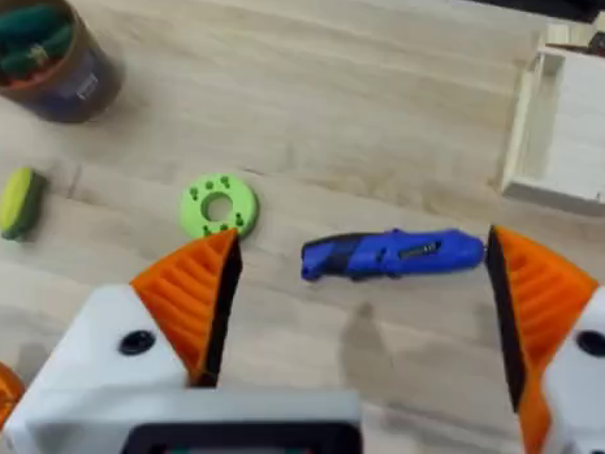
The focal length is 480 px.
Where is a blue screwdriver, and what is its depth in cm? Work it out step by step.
Position in the image: (361, 256)
Endpoints: (392, 230), (394, 277)
Size in the image = √((394 − 392)² + (277 − 230)²) = 47 px
Physical size ≈ 5.2 cm
Depth = focal length × physical size / size in the image = 480 × 5.2 / 47 = 53.1 cm
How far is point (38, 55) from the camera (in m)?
0.55
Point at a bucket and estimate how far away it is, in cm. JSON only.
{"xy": [74, 90], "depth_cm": 56.6}
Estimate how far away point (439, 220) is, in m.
0.57
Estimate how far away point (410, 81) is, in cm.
62.3
